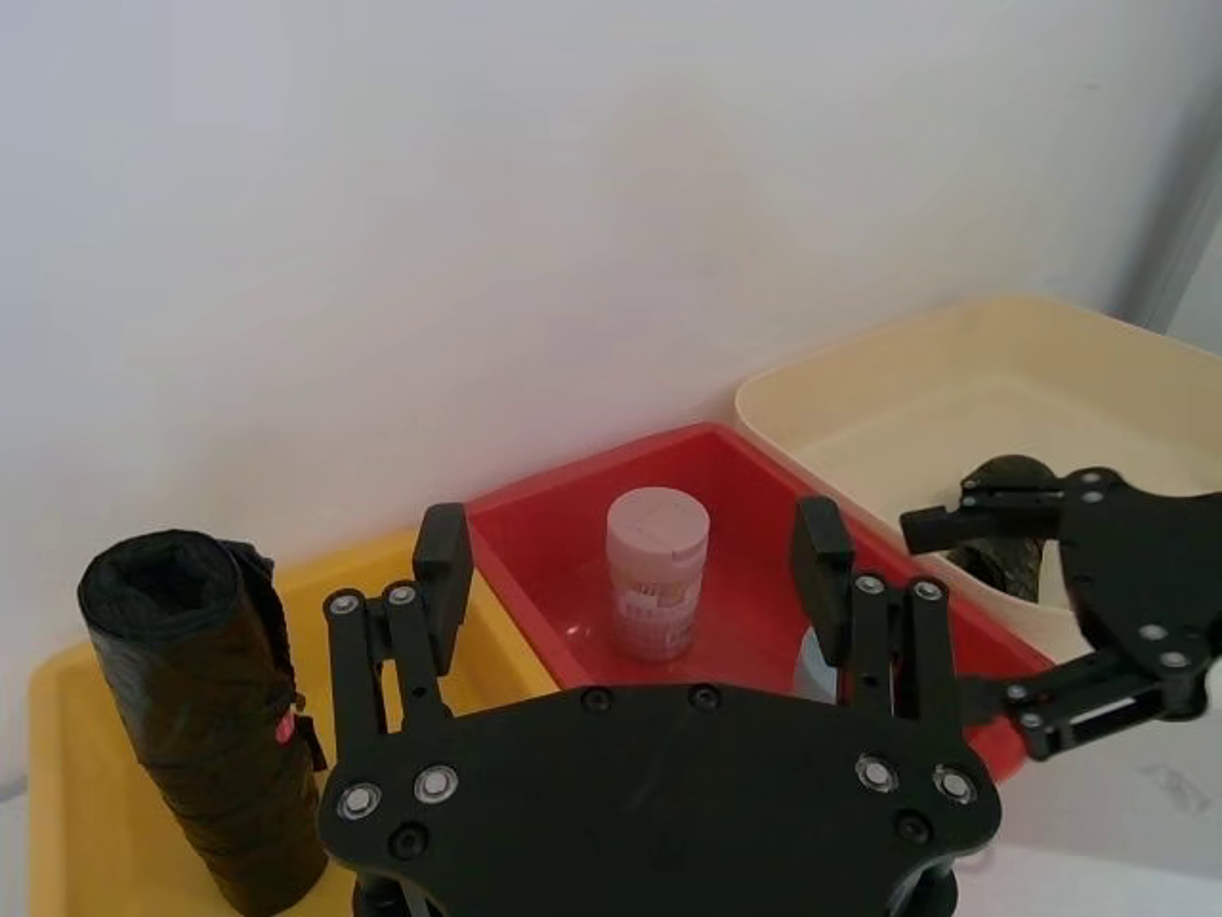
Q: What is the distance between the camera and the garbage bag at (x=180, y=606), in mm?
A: About 212 millimetres
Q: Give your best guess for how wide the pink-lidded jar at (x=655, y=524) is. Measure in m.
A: About 0.043 metres
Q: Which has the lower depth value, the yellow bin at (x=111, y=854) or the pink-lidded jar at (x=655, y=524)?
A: The yellow bin
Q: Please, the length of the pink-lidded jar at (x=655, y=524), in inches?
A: About 3.5 inches
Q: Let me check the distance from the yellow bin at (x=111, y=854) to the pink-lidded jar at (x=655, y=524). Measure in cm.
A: About 25.2 centimetres
